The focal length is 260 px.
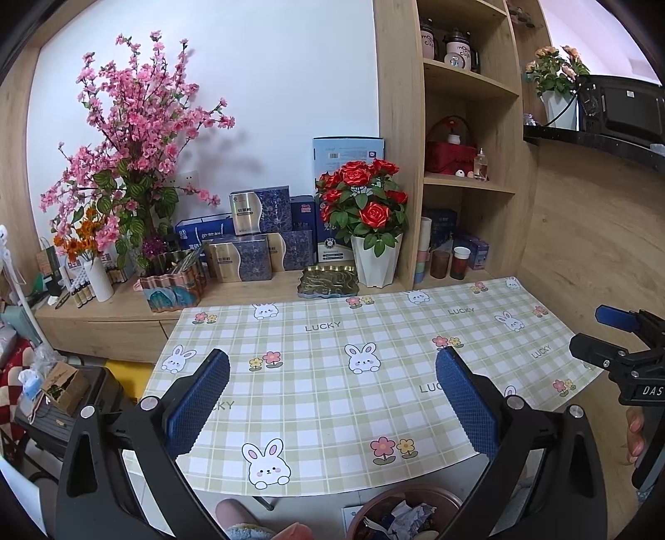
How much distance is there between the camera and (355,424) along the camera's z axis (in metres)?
0.407

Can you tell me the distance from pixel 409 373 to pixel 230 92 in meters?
1.138

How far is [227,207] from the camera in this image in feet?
3.298

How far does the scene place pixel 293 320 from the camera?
686mm

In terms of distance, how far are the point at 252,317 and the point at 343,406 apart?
1.239ft

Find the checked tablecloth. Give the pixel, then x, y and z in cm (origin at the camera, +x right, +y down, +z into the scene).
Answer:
(332,394), at (0.4, 23.6, 47.1)

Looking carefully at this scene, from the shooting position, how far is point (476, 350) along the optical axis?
544 mm

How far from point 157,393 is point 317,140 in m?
0.934

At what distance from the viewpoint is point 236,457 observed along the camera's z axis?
0.337m

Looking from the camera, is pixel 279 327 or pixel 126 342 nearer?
pixel 279 327

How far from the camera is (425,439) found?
1.194 ft

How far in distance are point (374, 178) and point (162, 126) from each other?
0.721 meters

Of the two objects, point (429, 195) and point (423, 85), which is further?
point (429, 195)

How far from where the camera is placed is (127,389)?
0.777 m

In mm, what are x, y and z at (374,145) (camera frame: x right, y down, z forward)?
(167, -498, 879)

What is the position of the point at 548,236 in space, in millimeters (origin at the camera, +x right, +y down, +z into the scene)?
(819, -147, 697)

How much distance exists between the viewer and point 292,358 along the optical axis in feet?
1.845

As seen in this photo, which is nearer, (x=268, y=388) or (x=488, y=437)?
(x=488, y=437)
